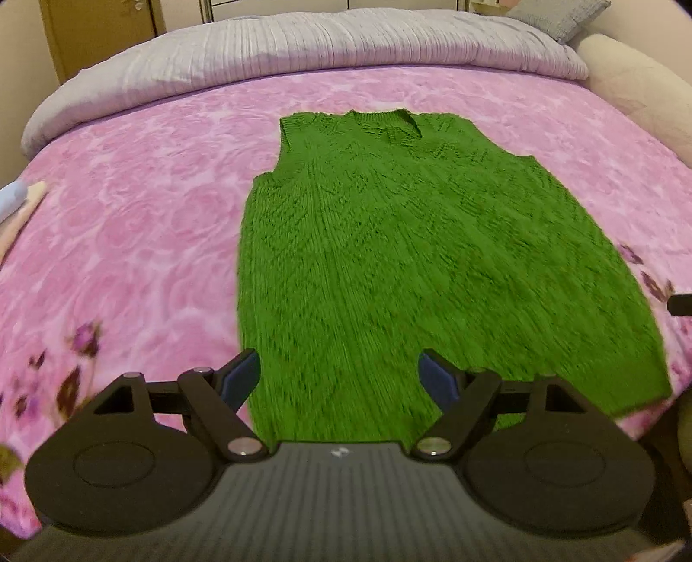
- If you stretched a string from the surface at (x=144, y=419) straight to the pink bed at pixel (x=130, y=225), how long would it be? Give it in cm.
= 38.2
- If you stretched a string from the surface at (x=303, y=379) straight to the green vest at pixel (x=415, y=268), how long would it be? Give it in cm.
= 13.0
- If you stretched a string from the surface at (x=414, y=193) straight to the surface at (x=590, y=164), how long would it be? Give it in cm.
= 42.3
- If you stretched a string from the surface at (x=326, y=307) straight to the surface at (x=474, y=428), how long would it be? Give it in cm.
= 18.3
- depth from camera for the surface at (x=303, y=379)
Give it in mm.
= 206
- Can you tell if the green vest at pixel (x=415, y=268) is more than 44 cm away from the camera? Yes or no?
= no
